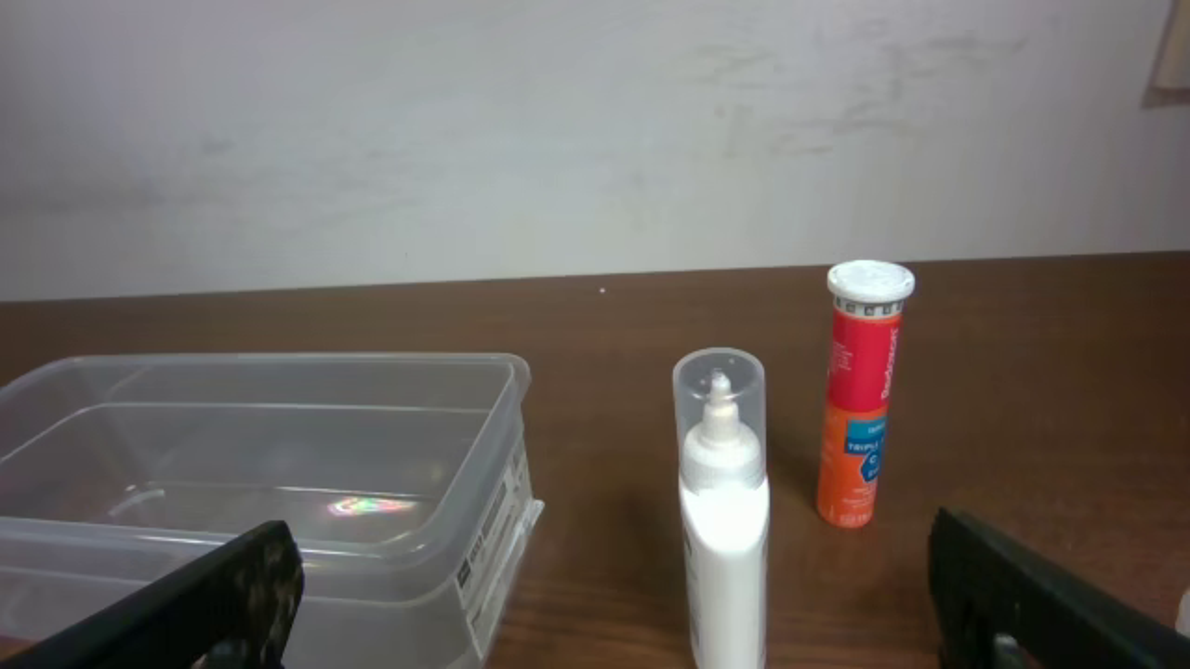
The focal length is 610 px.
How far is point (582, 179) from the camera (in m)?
0.61
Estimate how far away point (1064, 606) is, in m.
0.06
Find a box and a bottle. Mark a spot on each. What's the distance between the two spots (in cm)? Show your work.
Box: at (168, 448), depth ~ 39.6 cm
Bottle: at (716, 372), depth ~ 20.5 cm
Offset in the image plane ~ 32.9 cm
Depth offset = 39.6 - 20.5 = 19.1 cm
Distance = sqrt(offset in the image plane**2 + depth offset**2) = sqrt(32.9**2 + 19.1**2) = 38.0 cm
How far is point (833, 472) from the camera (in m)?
0.30
